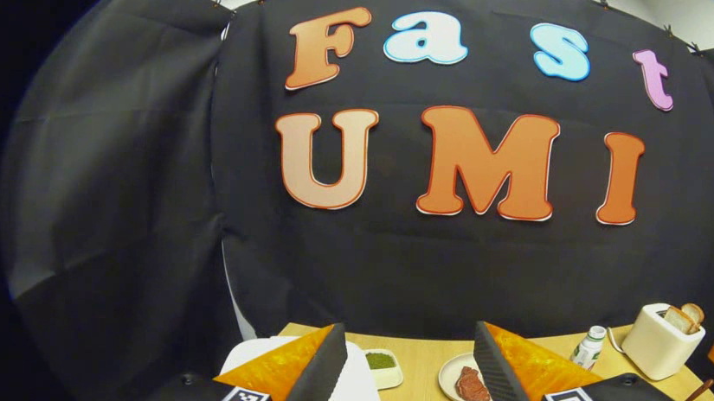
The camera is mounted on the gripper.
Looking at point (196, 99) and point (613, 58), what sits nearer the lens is point (613, 58).
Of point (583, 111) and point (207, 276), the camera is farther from point (207, 276).
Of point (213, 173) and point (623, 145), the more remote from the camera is point (213, 173).
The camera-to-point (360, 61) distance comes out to 68.6 cm.
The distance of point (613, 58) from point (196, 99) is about 127.7 cm.
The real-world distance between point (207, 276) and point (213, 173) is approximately 40.9 cm.
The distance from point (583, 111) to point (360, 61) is 60.9 cm.
